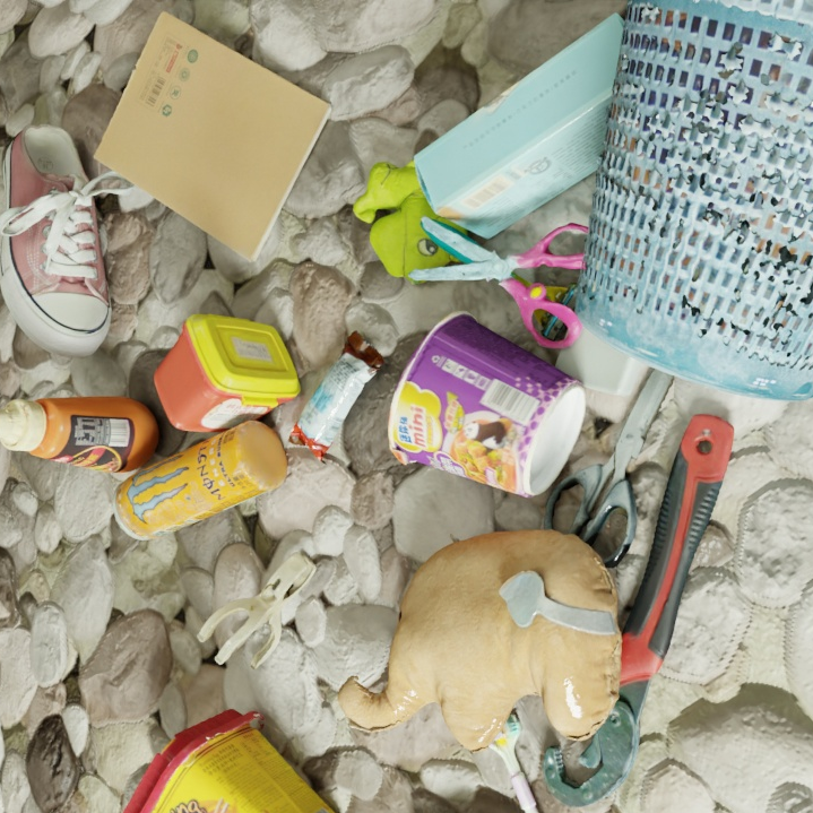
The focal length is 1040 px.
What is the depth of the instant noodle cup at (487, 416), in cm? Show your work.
Opposite edges: (403, 370), (563, 467)
Physical size ≈ 12.5 cm
Apparent size = √((563 - 403)² + (467 - 370)²) = 187 px
Depth = focal length × physical size / apparent size = 1040 × 12.5 / 187 = 69.5 cm
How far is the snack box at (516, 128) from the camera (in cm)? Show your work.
Opposite edges: (419, 183), (622, 38)
Physical size ≈ 17.0 cm
Apparent size = √((622 - 419)² + (183 - 38)²) = 249 px
Depth = focal length × physical size / apparent size = 1040 × 17.0 / 249 = 71.0 cm
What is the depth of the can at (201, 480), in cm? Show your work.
Opposite edges: (116, 517), (283, 445)
Physical size ≈ 14.8 cm
Apparent size = √((283 - 116)² + (517 - 445)²) = 182 px
Depth = focal length × physical size / apparent size = 1040 × 14.8 / 182 = 84.6 cm
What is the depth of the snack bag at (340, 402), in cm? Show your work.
Opposite edges: (369, 343), (303, 446)
Physical size ≈ 9.5 cm
Apparent size = √((369 - 303)² + (446 - 343)²) = 122 px
Depth = focal length × physical size / apparent size = 1040 × 9.5 / 122 = 81.0 cm
